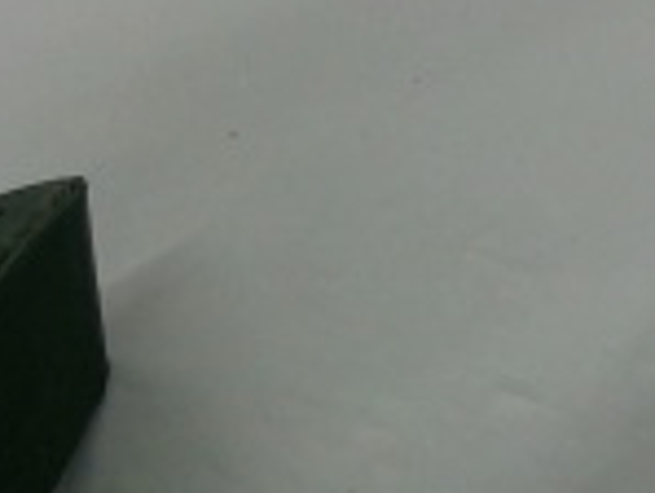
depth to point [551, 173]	112 mm
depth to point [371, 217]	112 mm
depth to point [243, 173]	115 mm
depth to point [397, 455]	101 mm
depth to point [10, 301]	76 mm
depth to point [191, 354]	107 mm
